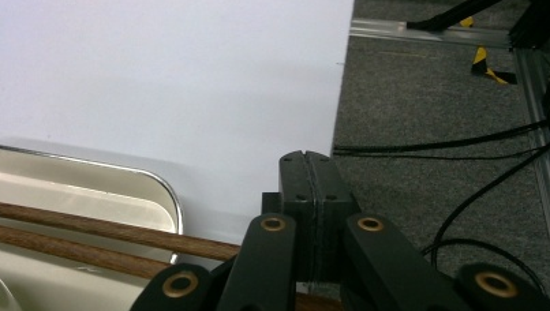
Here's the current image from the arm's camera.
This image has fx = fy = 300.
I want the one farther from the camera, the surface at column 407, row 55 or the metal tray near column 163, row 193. surface at column 407, row 55
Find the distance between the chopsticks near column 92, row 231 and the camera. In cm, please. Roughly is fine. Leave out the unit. 11
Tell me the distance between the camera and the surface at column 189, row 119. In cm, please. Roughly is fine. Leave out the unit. 16
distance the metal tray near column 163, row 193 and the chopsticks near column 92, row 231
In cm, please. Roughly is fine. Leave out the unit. 3
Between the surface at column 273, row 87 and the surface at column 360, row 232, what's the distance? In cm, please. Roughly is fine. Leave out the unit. 12
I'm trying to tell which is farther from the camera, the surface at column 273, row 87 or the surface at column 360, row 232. surface at column 273, row 87
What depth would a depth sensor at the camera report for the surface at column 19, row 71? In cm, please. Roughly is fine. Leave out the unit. 19
